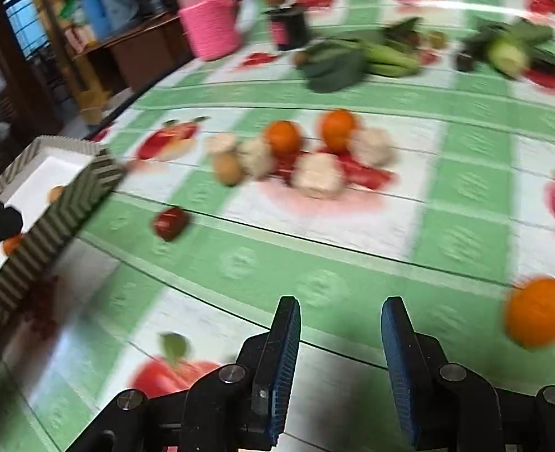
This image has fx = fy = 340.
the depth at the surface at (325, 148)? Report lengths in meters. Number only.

0.261

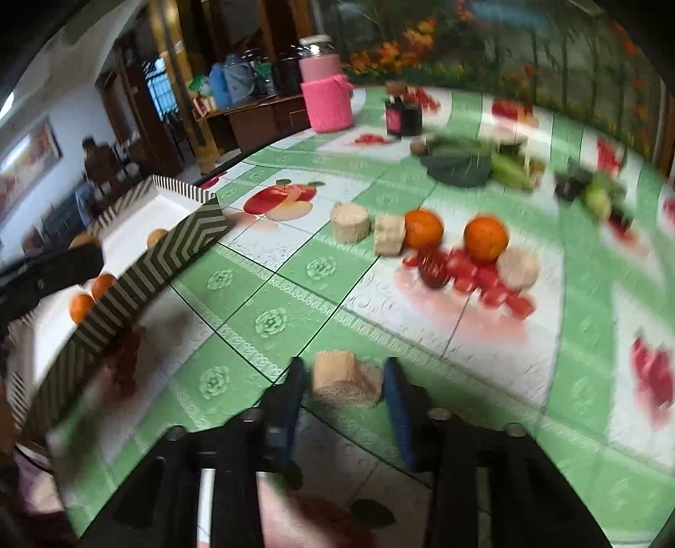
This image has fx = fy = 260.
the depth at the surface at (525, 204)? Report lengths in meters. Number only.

0.202

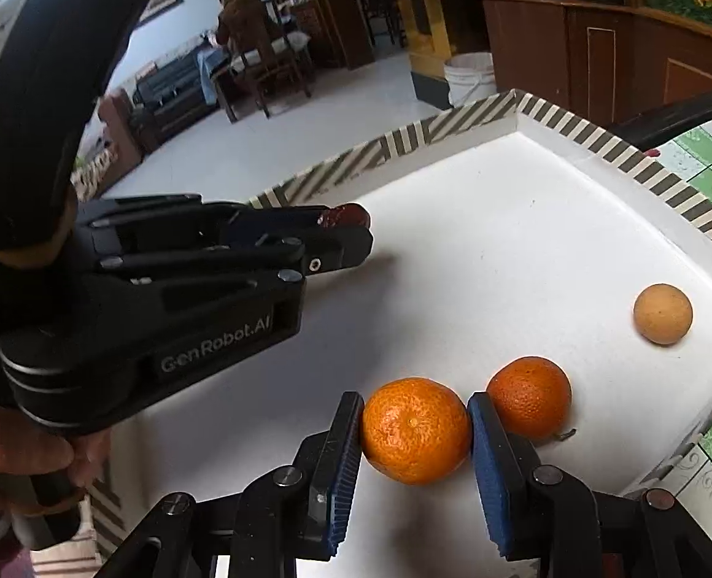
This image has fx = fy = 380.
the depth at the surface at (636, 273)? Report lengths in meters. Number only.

0.150

